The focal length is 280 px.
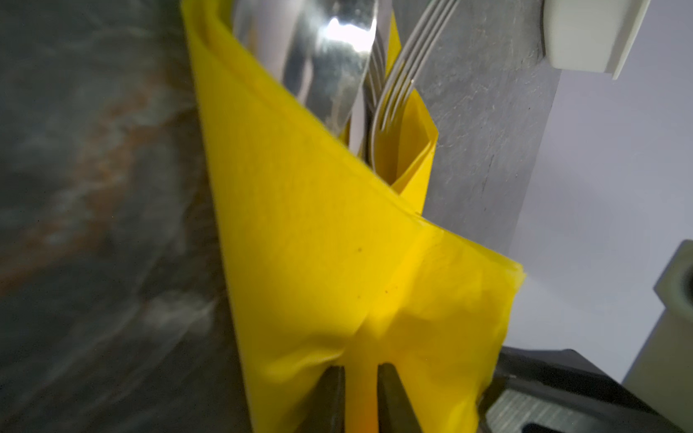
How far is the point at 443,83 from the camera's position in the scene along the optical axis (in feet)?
0.408

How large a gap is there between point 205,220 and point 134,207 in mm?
12

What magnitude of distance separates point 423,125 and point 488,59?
0.102 meters

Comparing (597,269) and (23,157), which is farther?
(597,269)

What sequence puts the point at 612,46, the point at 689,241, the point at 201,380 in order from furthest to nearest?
the point at 612,46 > the point at 689,241 > the point at 201,380

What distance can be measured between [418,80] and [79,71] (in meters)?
0.098

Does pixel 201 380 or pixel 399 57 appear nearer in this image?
pixel 201 380

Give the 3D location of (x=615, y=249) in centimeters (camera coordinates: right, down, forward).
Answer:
(50.4, 5.8, 50.7)

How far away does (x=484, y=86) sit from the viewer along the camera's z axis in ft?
0.555

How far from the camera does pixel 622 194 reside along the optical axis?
1.577 ft

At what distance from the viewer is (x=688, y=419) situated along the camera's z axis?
4.45 inches

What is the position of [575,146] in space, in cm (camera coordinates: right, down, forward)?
(42.0, -11.9, 50.0)

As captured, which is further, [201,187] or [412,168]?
[412,168]

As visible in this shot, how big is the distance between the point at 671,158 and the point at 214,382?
68.2 centimetres

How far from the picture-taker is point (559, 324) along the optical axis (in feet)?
1.967

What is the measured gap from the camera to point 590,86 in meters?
0.470

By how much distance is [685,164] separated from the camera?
16.92 inches

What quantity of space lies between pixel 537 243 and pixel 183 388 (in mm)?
677

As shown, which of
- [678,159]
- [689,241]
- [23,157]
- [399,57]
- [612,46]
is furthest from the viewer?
[678,159]

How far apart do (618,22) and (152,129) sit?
0.299m

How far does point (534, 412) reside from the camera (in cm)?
9.3

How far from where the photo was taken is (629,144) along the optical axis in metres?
0.462

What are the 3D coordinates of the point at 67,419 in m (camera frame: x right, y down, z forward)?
(-0.047, 0.032, 0.048)
